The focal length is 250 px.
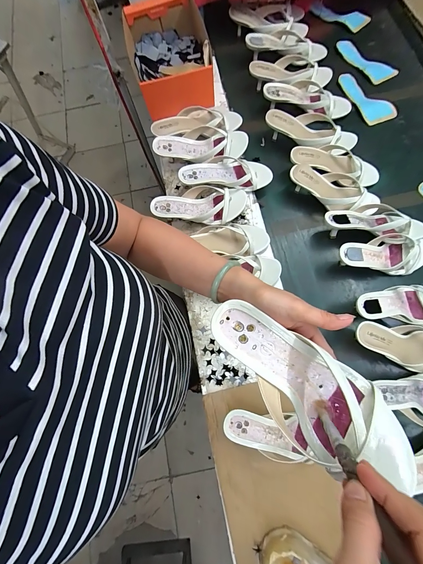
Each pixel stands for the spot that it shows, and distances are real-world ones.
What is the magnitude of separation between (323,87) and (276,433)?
0.966m

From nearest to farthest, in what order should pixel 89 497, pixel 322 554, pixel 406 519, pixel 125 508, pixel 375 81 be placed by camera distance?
pixel 406 519, pixel 89 497, pixel 322 554, pixel 375 81, pixel 125 508

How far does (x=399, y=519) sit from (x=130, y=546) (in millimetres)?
1483

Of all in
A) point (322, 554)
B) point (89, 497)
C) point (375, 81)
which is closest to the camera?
point (89, 497)

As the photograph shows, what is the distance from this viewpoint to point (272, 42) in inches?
31.13

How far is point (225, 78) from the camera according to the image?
0.795m

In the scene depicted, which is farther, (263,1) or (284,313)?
(263,1)

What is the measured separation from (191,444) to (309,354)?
46.48 inches

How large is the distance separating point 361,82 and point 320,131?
330 millimetres

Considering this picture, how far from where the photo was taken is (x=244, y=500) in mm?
475

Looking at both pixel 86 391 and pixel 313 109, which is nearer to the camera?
pixel 86 391

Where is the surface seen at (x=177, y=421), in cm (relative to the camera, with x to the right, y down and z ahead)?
(-16.9, 69.4, 121.6)

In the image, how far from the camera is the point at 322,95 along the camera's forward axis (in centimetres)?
76.0

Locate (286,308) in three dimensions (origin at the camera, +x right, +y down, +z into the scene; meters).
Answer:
(0.077, 0.027, 0.252)

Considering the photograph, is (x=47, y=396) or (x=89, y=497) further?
(x=89, y=497)

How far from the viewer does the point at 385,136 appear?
0.743m

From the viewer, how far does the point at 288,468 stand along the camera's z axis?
18.84 inches

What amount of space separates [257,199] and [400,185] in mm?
417

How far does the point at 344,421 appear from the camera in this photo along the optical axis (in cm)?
25.9

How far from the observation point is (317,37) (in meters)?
0.890

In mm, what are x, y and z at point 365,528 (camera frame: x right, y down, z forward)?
(87, 139, 137)

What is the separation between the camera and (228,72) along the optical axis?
78.9 cm
